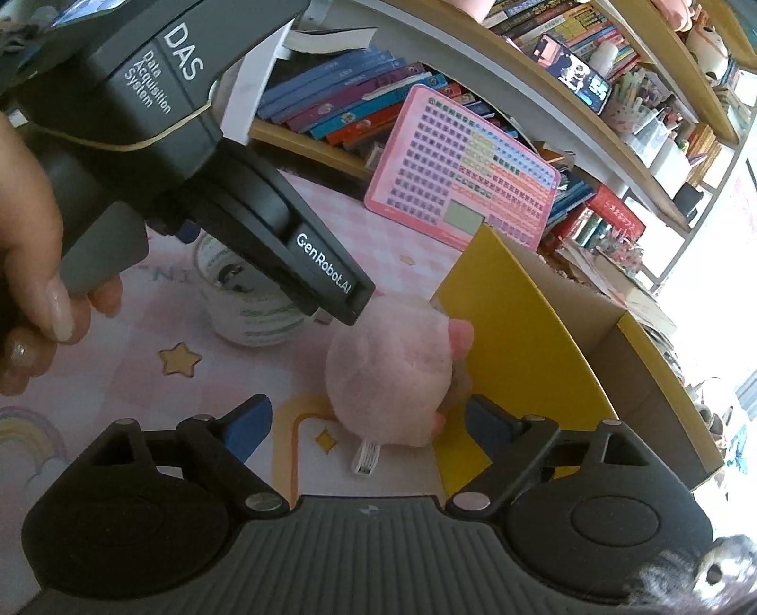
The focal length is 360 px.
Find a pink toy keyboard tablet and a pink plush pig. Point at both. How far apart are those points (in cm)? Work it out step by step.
Pink toy keyboard tablet: pixel (448, 173), depth ~ 50.1 cm
Pink plush pig: pixel (390, 364), depth ~ 17.3 cm
Gap in the image plane ~ 26.5 cm
Depth gap = 50.1 - 17.3 = 32.8 cm
Straight-line distance = sqrt(gap in the image plane**2 + depth gap**2) = sqrt(26.5**2 + 32.8**2) = 42.2 cm
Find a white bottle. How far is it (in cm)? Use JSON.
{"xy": [603, 58], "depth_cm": 39.0}
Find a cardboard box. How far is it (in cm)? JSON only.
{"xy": [556, 351], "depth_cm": 15.7}
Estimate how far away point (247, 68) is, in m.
0.375
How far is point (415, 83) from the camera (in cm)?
47.5
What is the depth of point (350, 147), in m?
0.537
